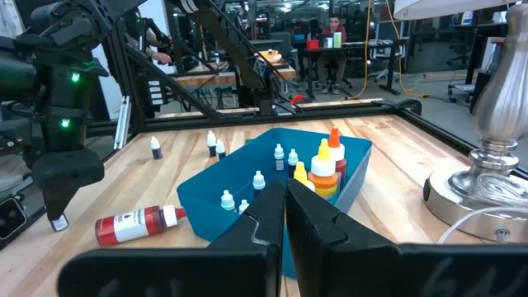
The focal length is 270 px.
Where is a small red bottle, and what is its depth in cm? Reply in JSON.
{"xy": [145, 222], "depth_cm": 34.0}
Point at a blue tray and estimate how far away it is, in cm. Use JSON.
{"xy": [228, 176], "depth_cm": 40.9}
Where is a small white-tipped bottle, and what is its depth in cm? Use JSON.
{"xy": [279, 152], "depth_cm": 48.4}
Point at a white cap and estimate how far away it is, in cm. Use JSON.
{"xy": [229, 201], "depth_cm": 34.7}
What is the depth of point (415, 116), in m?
0.674
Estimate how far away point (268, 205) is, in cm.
8.1
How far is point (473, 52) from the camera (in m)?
3.444
